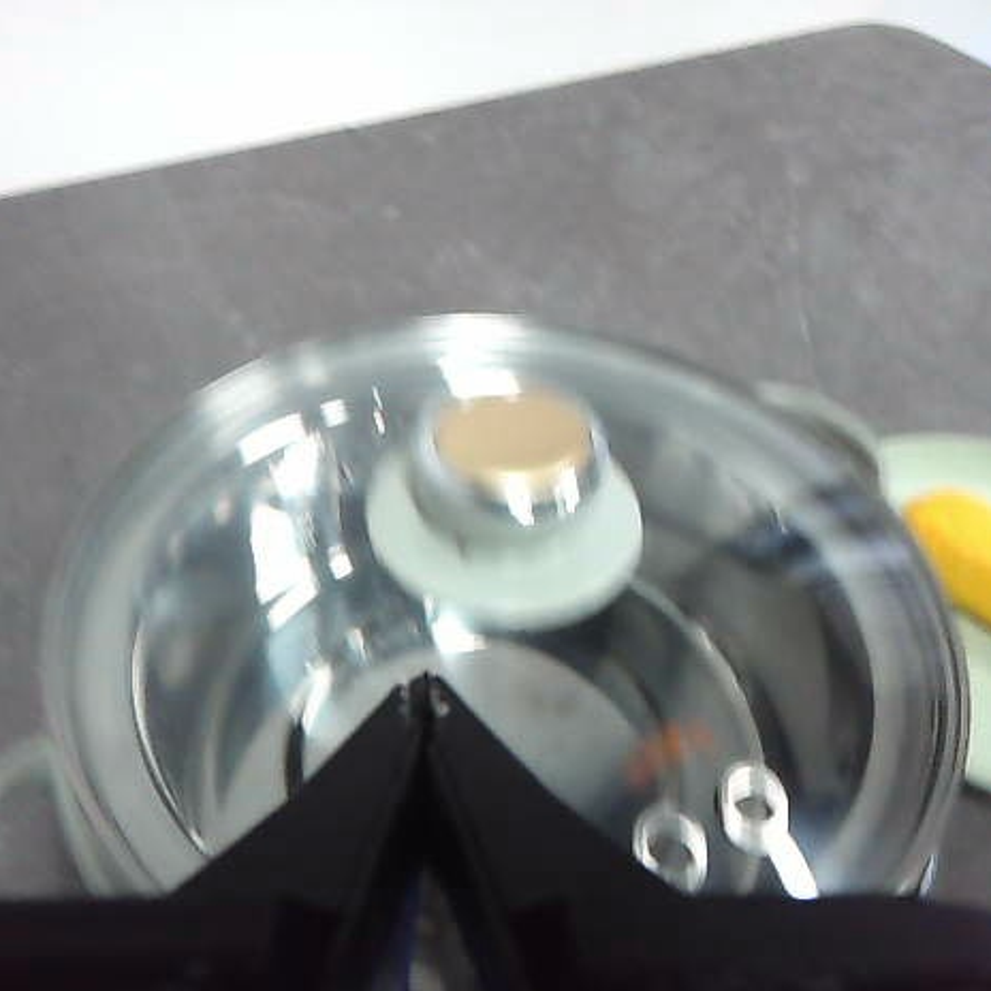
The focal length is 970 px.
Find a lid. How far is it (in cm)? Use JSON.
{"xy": [669, 596], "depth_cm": 35.9}
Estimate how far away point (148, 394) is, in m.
0.532
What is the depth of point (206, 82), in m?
0.673
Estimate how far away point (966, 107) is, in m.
0.786
